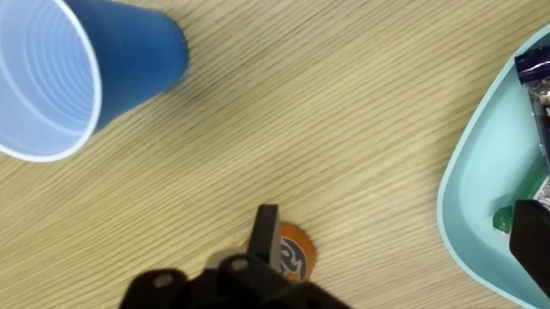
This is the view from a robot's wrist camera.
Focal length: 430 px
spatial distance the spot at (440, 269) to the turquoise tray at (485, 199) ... 6.1 cm
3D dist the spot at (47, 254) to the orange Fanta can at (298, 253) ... 25.1 cm
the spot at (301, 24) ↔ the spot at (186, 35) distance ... 8.6 cm
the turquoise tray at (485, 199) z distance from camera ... 28.3 cm
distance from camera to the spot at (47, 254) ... 41.8 cm
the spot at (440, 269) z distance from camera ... 30.2 cm
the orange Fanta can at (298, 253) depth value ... 31.2 cm
